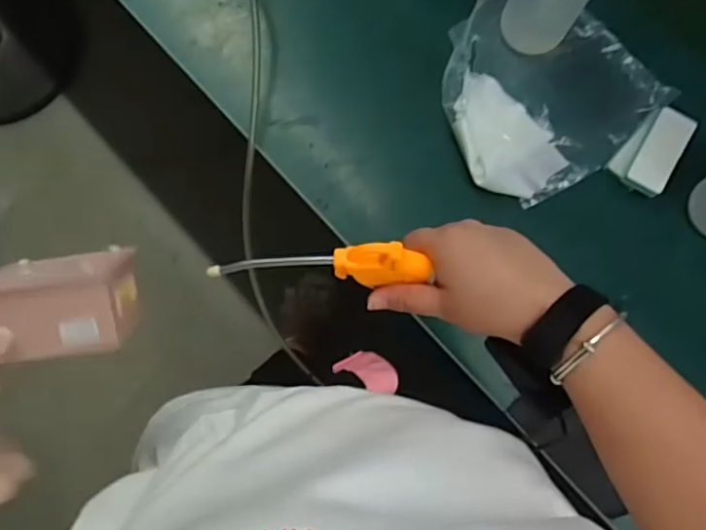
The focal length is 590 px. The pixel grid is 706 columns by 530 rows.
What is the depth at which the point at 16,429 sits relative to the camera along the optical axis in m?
1.036

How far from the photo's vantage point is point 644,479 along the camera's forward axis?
1.158ft

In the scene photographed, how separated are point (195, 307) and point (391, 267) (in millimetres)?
742

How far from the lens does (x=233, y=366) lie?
1066mm

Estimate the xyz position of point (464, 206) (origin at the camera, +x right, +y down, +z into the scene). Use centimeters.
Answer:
(12.6, -6.6, 67.1)

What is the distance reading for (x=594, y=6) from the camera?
100.8cm

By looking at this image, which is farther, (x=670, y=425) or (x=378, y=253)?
(x=378, y=253)

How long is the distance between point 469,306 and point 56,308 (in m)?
0.286

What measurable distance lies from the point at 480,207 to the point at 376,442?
0.392 meters

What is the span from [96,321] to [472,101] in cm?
45.9

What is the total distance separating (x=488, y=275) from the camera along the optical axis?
383mm

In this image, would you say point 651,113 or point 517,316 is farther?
point 651,113

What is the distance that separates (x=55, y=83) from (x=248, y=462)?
1412 millimetres

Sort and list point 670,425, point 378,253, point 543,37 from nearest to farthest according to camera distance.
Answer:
point 670,425, point 378,253, point 543,37

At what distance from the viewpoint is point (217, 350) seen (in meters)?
1.072

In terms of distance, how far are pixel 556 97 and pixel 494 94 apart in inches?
2.93

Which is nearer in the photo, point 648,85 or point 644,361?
point 644,361

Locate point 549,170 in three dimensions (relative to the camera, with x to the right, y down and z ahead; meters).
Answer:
(0.216, -0.103, 0.658)

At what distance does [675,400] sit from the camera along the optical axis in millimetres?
355

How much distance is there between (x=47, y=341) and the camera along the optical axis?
39.8cm

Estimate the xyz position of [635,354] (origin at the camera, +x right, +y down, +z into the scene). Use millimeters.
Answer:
(175, 56, 375)

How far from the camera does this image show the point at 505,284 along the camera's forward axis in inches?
14.87

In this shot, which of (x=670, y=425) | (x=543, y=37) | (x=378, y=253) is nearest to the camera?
(x=670, y=425)
